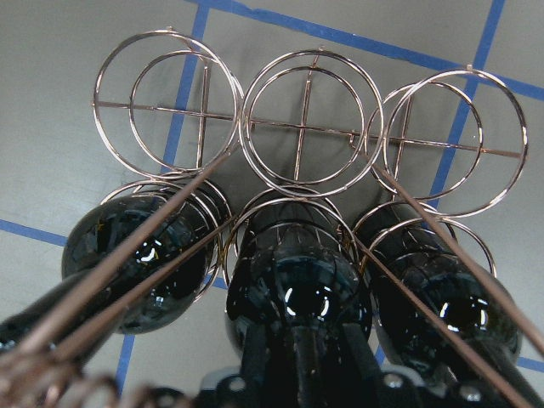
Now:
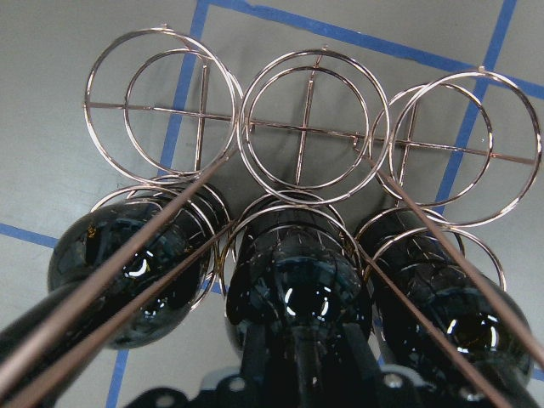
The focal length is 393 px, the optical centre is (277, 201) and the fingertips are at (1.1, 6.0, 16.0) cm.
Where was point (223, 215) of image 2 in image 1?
[225, 210]
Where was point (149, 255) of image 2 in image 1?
[157, 244]
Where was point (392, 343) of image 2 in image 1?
[389, 329]
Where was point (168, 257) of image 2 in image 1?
[176, 246]
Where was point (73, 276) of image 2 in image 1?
[86, 263]
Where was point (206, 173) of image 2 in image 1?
[209, 168]
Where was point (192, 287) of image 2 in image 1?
[198, 277]
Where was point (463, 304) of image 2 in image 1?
[455, 288]
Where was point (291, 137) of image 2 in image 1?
[290, 135]
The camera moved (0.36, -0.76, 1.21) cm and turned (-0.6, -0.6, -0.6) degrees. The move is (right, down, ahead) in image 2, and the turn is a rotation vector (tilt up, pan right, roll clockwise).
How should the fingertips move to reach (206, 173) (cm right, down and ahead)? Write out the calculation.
Same point in image 1: (209, 168)
Lens distortion: small
Corrected for the turn = (209, 168) rotated by (0.6, 0.6, 0.6) degrees = (214, 163)
Disparity in y = 163 − 173 = -10 px
Pixels from centre = 163 − 201 = -38 px
Depth = (focal length × move down − pixels from centre × move ahead) ÷ disparity = (393 × (-0.76) − (-38) × 1.21) ÷ (-10) = (-298.68 − (-45.98)) ÷ (-10) = -252.7 ÷ (-10) = 25.3 cm
Right of the camera = (x − centre x) × depth ÷ focal length = (206 − 277) × 25.3 ÷ 393 = -4.6 cm
Down from the camera = (y − centre y) × depth ÷ focal length = (173 − 201) × 25.3 ÷ 393 = -1.8 cm
From the fingertips = (right, down, depth) − fingertips = (-4.6, -1.8, 25.3) − (1.1, 6.0, 16.0) = (-5.7, -7.8, 9.3) cm
Between the fingers? no
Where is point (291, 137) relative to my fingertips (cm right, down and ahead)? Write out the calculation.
Same point in image 1: (290, 135)
Lens distortion: small
Corrected for the turn = (290, 135) rotated by (0.6, 0.6, 0.6) degrees = (295, 131)
Disparity in y = 131 − 137 = -6 px, too small to triangulate
Depth ≈ 33.3 cm
Right of the camera = (x − centre x) × depth ÷ focal length = (291 − 277) × 33.3 ÷ 393 = 1.2 cm
Down from the camera = (y − centre y) × depth ÷ focal length = (137 − 201) × 33.3 ÷ 393 = -5.4 cm
From the fingertips = (right, down, depth) − fingertips = (1.2, -5.4, 33.3) − (1.1, 6.0, 16.0) = (0.1, -11.4, 17.3) cm
Between the fingers? no
